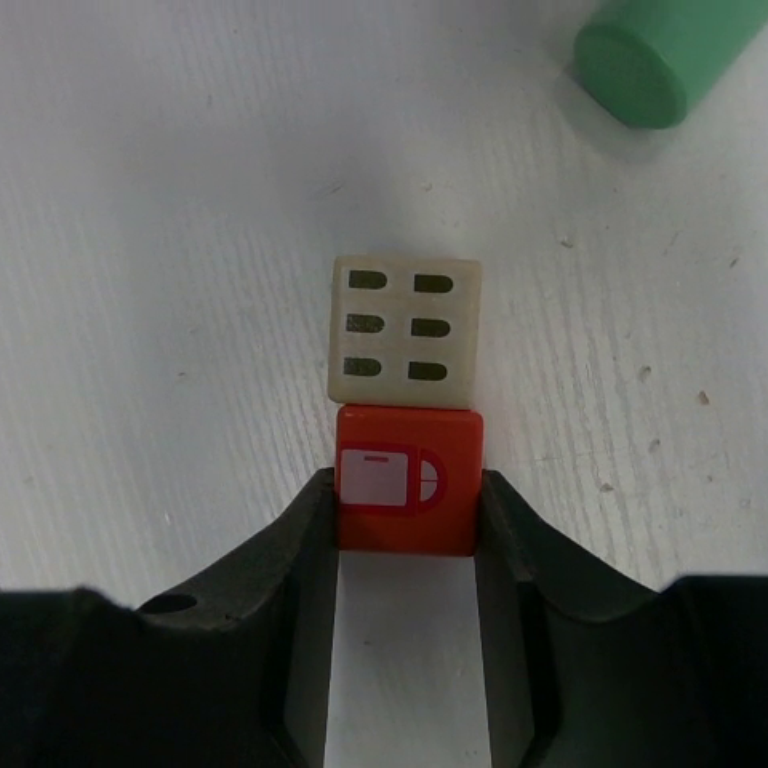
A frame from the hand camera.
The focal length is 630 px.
With the camera turned upside down around its lens axis, which side of the orange cube seen at <410, 463> would the green cylinder seen at <652, 56> be on, right or left? left
Sweeping a ruler's edge bottom-to-top across the picture, which object does it meet first, the green cylinder seen at <652, 56> or the orange cube seen at <410, 463>? the orange cube
If the gripper's lateral error is its position minus the green cylinder seen at <652, 56>'s, with leftward positive in the camera view, is that error positive or negative? positive
